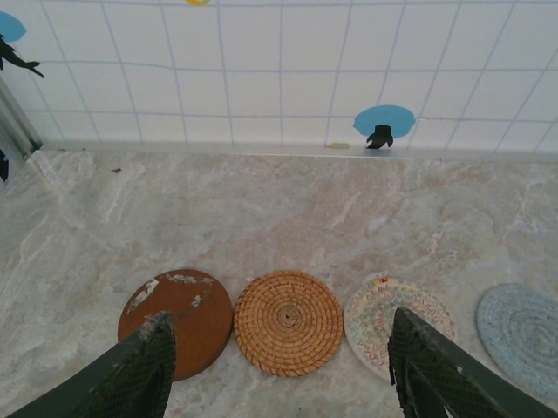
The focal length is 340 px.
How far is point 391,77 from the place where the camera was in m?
0.462

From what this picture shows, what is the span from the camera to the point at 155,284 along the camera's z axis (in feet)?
1.156

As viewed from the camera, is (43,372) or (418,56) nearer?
(43,372)

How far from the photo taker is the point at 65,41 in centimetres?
44.3

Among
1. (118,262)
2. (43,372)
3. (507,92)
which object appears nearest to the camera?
(43,372)

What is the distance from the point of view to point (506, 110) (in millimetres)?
490

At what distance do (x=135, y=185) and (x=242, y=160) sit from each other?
0.153 metres

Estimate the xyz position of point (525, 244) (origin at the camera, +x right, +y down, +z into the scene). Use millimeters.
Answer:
(291, 40, 398)

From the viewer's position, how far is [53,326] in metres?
0.335

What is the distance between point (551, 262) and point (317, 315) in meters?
0.277

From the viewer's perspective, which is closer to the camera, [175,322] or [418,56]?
[175,322]

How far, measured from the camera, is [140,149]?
1.780ft

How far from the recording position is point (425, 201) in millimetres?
444

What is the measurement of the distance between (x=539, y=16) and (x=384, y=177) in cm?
25.4

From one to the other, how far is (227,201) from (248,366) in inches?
8.22

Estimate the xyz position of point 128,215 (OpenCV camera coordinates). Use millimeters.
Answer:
(-190, 6, 432)

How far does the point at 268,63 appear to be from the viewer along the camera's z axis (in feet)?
1.493

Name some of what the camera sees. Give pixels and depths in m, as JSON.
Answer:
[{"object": "round tan coaster", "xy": [288, 322], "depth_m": 0.332}, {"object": "blue coaster", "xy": [523, 335], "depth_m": 0.320}]
